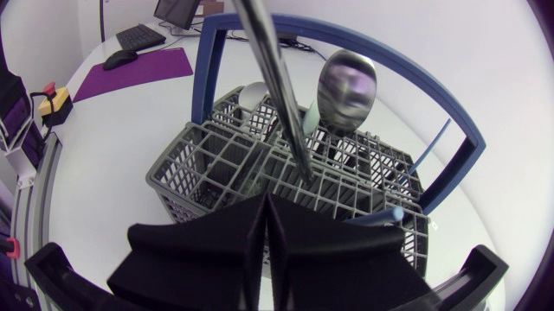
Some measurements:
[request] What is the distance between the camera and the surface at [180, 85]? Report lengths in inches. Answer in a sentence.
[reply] The range from the camera to the surface at [180, 85] is 16.2 inches.
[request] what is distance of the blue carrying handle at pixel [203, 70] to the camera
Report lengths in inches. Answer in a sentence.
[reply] From where the picture was taken, the blue carrying handle at pixel [203, 70] is about 4.9 inches away.
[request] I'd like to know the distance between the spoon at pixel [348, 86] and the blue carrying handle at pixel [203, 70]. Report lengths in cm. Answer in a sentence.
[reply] Taking depth into account, the spoon at pixel [348, 86] and the blue carrying handle at pixel [203, 70] are 9.7 centimeters apart.
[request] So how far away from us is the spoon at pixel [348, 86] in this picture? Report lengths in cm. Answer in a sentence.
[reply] The range from the camera to the spoon at pixel [348, 86] is 11.3 centimeters.
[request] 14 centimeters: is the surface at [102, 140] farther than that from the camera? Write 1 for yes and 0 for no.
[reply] 1
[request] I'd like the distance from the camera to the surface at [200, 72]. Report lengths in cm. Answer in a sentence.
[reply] The depth of the surface at [200, 72] is 12.7 centimeters.
